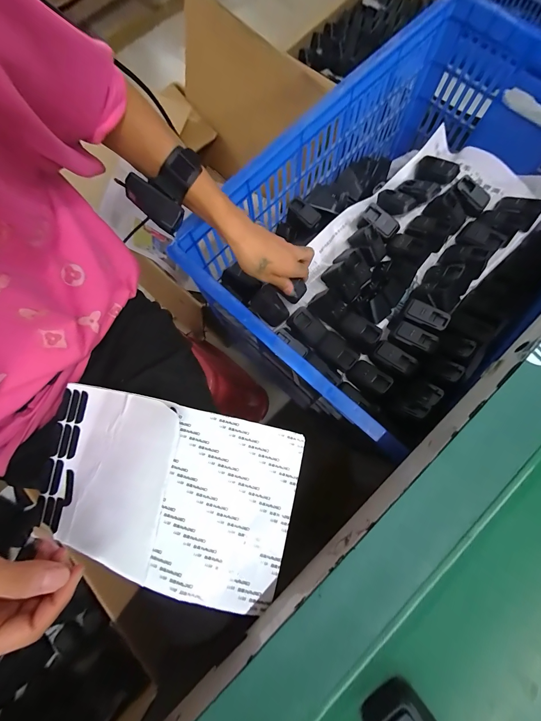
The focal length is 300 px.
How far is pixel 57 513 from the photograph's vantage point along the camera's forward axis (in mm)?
315

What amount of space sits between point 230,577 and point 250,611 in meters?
0.034

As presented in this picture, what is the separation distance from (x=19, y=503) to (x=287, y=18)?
7.431 ft

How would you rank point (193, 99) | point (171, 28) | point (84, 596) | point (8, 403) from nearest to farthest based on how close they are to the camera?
1. point (8, 403)
2. point (84, 596)
3. point (193, 99)
4. point (171, 28)

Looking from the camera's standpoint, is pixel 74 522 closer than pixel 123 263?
Yes

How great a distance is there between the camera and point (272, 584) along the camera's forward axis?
0.905 ft

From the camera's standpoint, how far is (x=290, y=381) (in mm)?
624

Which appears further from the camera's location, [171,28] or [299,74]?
[171,28]

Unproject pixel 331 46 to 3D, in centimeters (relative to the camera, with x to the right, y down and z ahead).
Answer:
(21.9, -112.2, 106.3)

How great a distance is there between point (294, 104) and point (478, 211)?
1.673 ft

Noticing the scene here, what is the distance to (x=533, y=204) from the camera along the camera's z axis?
1.631 feet

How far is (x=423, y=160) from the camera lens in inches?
21.03

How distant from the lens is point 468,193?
1.639 feet

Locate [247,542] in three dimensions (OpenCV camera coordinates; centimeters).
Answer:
(-2.2, 17.4, 28.4)

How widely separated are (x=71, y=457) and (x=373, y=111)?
742 millimetres

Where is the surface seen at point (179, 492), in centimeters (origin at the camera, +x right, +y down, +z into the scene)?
(-9.0, 13.1, 29.5)

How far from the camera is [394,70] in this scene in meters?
0.502

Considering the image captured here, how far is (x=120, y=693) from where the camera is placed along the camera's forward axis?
548mm

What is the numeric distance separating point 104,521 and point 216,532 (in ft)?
0.397

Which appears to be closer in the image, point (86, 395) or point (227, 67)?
point (86, 395)

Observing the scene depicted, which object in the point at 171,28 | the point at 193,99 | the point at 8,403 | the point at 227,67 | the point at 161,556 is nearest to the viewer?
the point at 161,556

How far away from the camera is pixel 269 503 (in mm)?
294

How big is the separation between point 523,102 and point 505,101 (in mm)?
28
